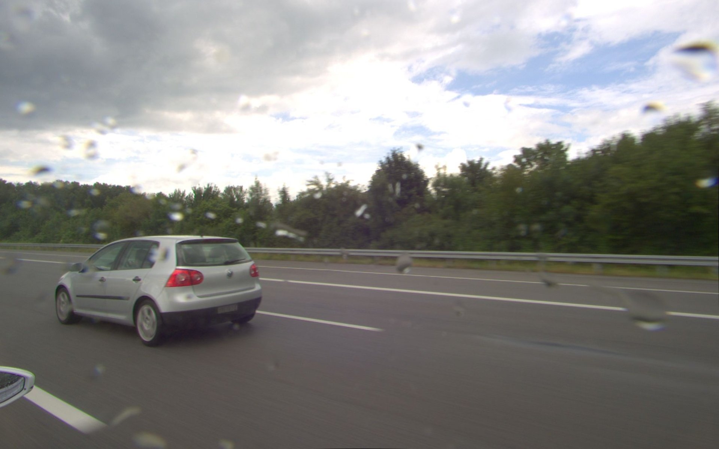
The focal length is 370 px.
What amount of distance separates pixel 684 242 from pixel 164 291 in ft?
83.5

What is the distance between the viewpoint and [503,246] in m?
24.6

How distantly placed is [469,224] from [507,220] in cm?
335

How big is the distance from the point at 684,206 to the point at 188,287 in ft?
79.8

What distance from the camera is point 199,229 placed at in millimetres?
42463

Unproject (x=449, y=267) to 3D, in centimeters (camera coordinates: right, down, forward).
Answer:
(429, 168, 1761)

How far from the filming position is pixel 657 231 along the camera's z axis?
20.5 meters

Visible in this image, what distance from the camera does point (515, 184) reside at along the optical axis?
81.3 ft

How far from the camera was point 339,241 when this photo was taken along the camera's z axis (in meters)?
31.6

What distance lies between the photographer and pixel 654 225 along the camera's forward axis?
20451 mm

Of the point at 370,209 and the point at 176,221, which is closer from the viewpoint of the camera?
the point at 370,209

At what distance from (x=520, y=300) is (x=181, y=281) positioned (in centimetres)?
709

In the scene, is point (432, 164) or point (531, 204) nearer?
point (531, 204)

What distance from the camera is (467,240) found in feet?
85.7

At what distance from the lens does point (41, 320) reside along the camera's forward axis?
21.3ft

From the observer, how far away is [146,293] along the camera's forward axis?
16.3ft

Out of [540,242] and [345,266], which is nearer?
[345,266]

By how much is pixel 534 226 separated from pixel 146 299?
976 inches

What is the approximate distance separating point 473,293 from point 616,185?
51.2ft

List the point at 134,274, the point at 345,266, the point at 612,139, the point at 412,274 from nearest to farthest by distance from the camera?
1. the point at 134,274
2. the point at 412,274
3. the point at 345,266
4. the point at 612,139

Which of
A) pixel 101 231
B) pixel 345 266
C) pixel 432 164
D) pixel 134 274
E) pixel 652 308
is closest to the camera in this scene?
pixel 134 274

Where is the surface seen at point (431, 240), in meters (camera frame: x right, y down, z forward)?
(5.25, 0.61, 26.87)

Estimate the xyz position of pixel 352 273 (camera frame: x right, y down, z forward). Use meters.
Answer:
(-0.28, 1.62, 14.63)
